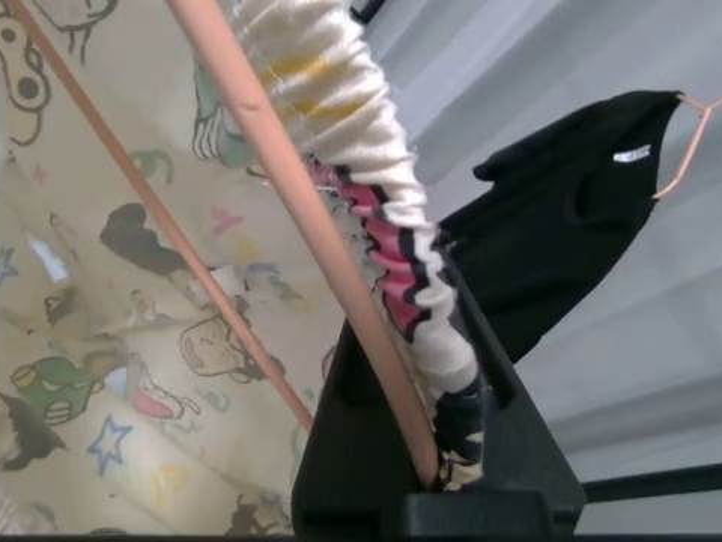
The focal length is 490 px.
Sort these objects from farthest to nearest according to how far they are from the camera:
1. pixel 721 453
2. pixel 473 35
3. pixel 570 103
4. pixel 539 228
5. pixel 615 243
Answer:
pixel 473 35 → pixel 570 103 → pixel 721 453 → pixel 539 228 → pixel 615 243

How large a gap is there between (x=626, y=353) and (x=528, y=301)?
846 millimetres

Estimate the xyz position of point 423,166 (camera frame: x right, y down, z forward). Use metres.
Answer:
(0.190, -0.320, 1.489)

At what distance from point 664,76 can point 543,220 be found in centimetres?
79.9

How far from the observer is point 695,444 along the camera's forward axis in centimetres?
97.1

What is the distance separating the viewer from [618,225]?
348mm

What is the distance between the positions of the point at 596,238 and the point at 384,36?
57.98 inches

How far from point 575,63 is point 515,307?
99.3 cm

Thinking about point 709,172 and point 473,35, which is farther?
point 473,35

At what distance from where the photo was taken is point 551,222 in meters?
0.429

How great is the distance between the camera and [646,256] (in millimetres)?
1019

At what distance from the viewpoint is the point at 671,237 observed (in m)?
0.980

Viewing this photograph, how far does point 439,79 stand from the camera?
1447 mm

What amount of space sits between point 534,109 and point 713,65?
1.264ft

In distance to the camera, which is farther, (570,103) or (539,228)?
(570,103)

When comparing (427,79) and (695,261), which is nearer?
(695,261)

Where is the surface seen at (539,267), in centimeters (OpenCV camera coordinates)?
(13.9, -0.3, 37.9)

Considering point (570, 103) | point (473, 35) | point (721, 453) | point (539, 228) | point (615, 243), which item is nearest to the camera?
point (615, 243)

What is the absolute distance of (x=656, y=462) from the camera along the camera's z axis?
101.8 centimetres

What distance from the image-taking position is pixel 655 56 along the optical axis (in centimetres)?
99.9

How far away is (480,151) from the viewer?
4.425 ft

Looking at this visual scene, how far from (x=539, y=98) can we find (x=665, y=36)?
0.293 m

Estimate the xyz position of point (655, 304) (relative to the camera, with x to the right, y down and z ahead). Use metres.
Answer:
(0.619, 0.071, 1.014)
